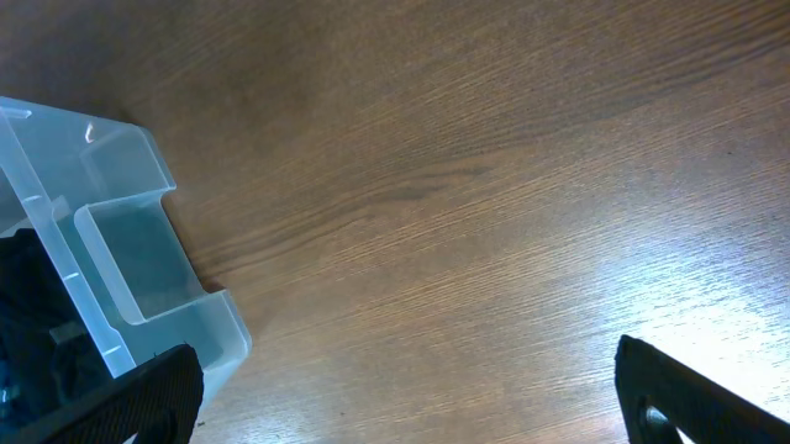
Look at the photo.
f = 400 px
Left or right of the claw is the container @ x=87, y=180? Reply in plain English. Looks like left.
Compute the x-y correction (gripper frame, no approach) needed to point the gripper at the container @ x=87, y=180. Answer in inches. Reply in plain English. Go 9.6 in to the left and 1.2 in down.
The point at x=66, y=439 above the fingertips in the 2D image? No.
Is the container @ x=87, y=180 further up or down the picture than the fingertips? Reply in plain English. The container @ x=87, y=180 is further up in the picture.
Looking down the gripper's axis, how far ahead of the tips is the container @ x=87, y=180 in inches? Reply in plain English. 8.9 in from the fingertips.
